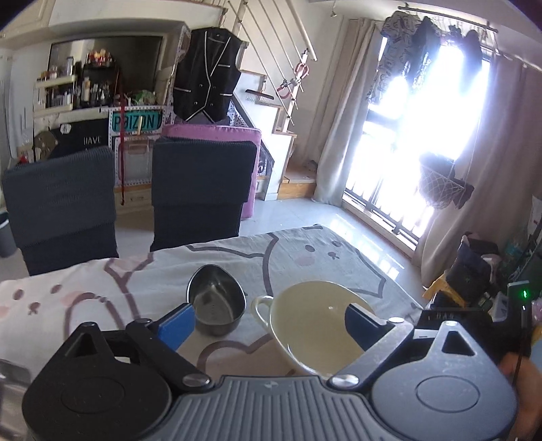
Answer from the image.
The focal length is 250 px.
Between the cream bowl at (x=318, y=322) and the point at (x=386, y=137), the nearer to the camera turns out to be the cream bowl at (x=318, y=322).
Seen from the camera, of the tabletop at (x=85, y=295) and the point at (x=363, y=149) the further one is the point at (x=363, y=149).
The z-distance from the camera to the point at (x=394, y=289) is 0.52 m.
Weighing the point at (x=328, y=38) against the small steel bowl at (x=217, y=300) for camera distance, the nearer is the small steel bowl at (x=217, y=300).
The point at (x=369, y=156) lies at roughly 2.55 m from the camera.
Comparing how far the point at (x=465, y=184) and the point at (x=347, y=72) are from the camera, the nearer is the point at (x=465, y=184).
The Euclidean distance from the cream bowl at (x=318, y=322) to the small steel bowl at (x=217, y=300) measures 0.16 m.
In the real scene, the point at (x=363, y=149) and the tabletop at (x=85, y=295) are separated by 2.91 m, point to point.
